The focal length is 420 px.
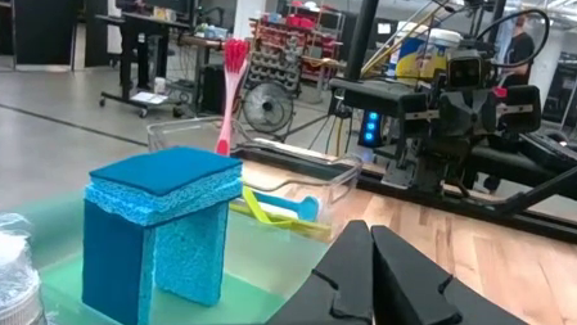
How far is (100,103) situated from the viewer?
3573 millimetres

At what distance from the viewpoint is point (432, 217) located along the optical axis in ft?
1.71

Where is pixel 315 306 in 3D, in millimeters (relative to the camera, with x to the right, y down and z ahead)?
(4, 22, 64)

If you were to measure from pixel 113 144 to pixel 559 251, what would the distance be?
9.068 ft

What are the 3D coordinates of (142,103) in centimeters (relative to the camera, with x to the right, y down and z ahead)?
(-120.5, -49.1, 363.2)

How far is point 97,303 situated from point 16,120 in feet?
10.53

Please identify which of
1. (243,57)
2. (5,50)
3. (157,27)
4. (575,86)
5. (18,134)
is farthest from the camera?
(5,50)

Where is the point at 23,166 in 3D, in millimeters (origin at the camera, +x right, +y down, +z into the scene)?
(-1419, 23, 2412)

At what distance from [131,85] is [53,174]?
177.8cm

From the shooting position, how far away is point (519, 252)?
0.46 m

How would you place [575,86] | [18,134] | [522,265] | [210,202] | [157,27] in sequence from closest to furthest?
[210,202], [522,265], [18,134], [575,86], [157,27]

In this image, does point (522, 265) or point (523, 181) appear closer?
point (522, 265)

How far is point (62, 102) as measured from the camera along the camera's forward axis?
347.8 centimetres

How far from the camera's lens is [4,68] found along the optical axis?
4119 mm

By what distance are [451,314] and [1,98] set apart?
13.069ft

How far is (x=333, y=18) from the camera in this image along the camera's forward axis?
12.079 feet

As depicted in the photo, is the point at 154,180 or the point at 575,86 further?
the point at 575,86

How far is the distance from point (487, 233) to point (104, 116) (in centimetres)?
325.7

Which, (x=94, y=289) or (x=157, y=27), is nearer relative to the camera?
(x=94, y=289)

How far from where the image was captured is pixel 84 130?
3.00 meters

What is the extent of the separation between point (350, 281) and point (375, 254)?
16 millimetres

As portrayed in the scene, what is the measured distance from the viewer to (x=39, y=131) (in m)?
2.89

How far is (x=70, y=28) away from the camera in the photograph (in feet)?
13.47
